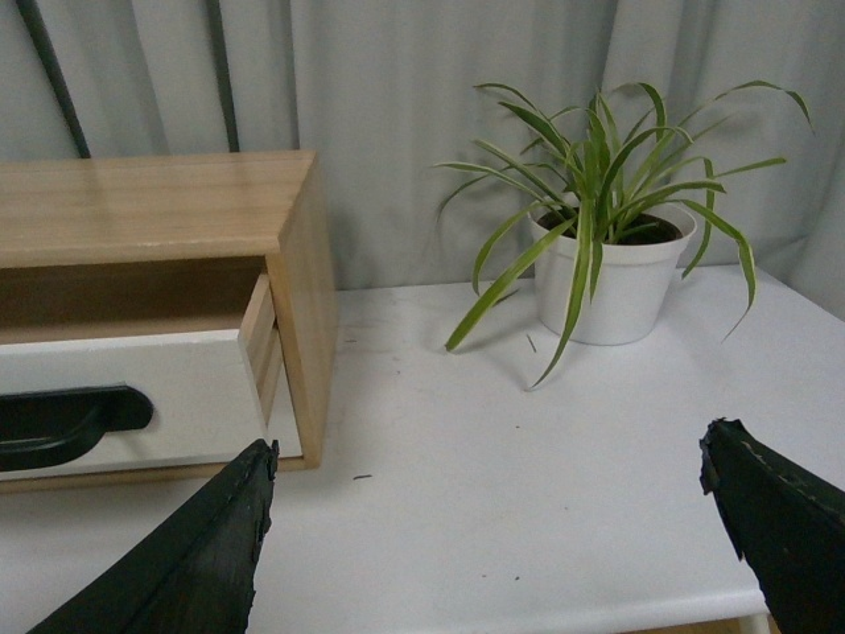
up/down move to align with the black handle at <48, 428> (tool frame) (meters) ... down 0.10
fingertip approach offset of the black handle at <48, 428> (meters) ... 0.12
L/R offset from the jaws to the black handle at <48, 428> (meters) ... left 0.19
